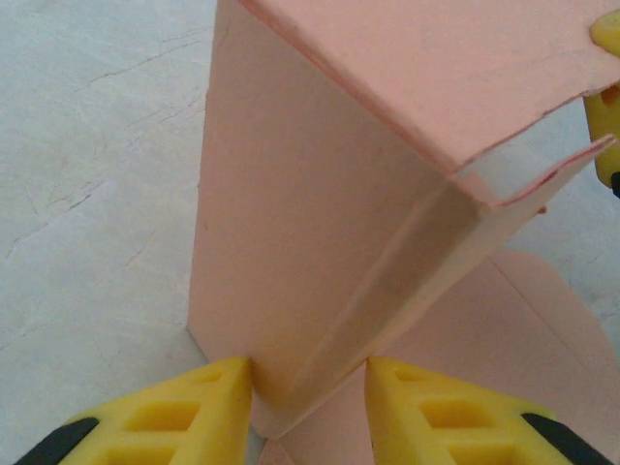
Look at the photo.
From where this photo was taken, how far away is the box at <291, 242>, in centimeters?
6.0 cm
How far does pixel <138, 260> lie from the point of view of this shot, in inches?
5.0 in
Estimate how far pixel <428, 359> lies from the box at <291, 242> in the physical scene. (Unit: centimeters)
11.3 cm
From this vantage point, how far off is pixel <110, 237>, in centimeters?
12.7 cm
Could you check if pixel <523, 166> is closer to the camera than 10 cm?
no
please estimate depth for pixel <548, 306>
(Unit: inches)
7.5 in
